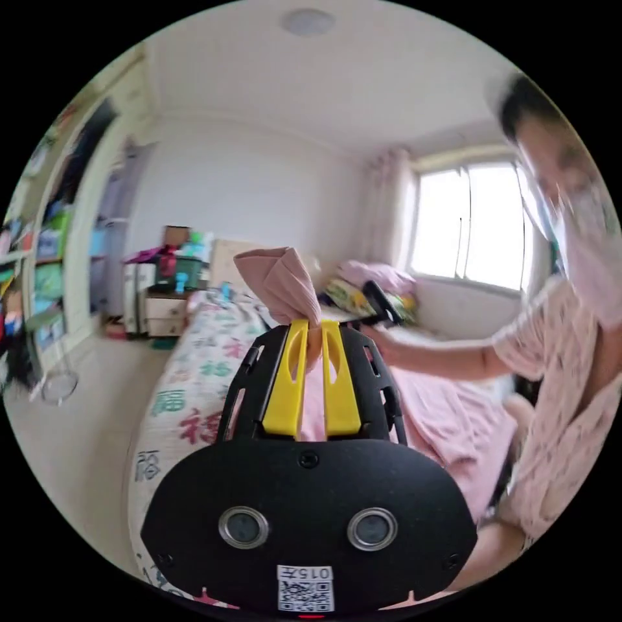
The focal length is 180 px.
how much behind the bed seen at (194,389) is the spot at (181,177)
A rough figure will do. 1.1 m
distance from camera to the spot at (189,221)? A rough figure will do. 1.8 m
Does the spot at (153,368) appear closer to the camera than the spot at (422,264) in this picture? Yes
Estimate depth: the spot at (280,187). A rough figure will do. 2.1 m
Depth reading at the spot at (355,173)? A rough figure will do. 2.4 m
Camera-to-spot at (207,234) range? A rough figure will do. 1.9 m
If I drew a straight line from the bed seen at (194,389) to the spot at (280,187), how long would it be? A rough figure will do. 2.6 m
